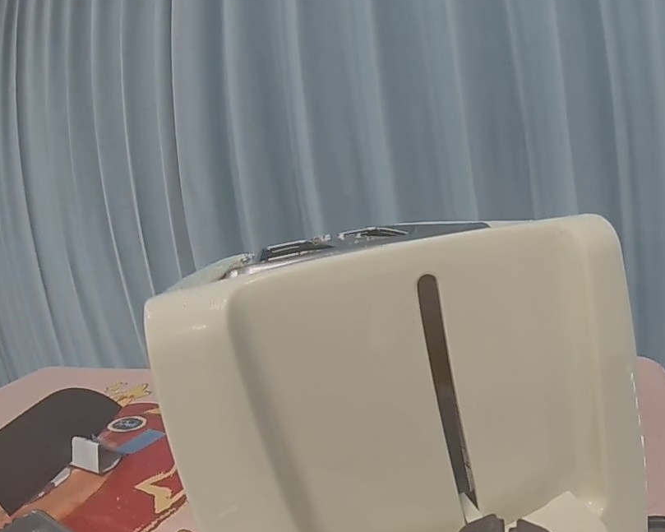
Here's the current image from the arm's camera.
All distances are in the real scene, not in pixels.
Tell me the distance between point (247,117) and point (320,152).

approximately 0.255 meters

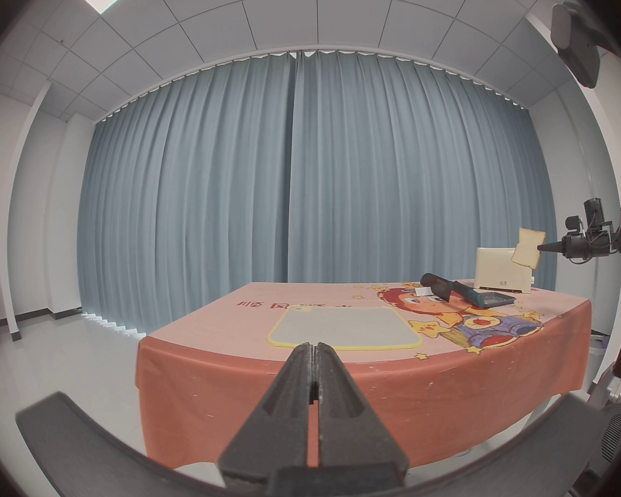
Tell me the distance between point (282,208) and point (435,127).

approximately 1.481 meters

